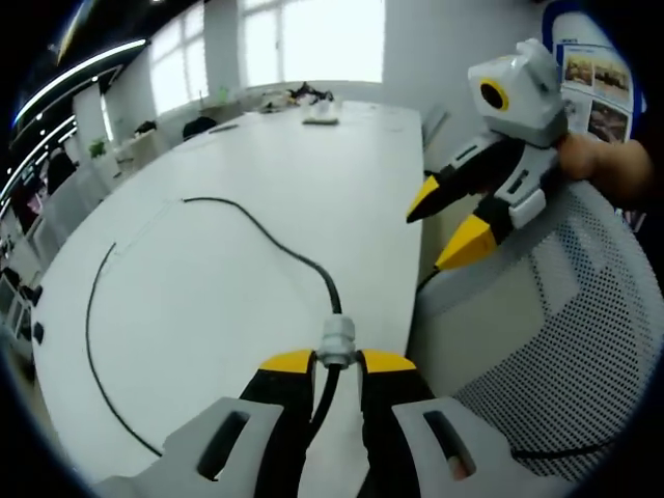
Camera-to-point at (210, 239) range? 13.6 inches
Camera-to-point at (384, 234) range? 13.8 inches
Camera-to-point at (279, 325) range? 9.5 inches
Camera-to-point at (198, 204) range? 16.7 inches
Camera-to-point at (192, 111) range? 45.0 inches
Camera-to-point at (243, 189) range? 18.1 inches
